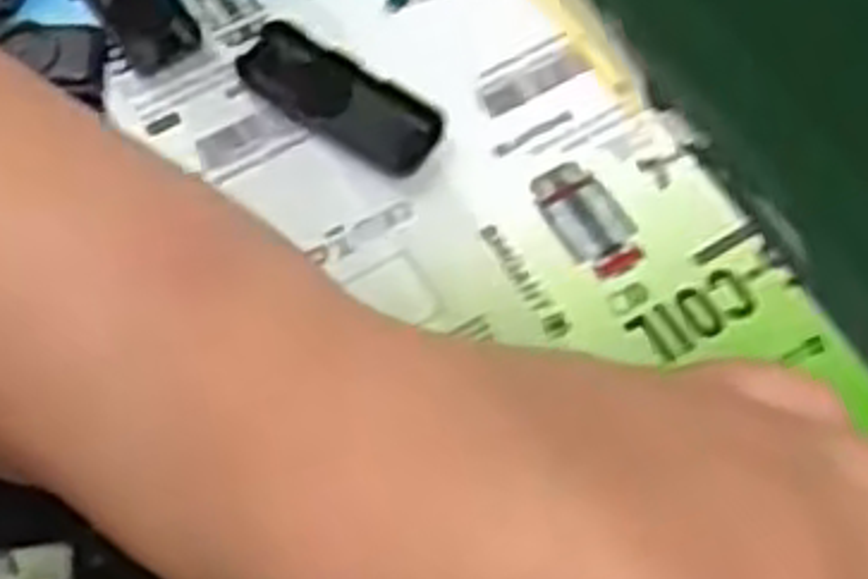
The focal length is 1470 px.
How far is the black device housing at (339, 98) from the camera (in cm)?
31.2
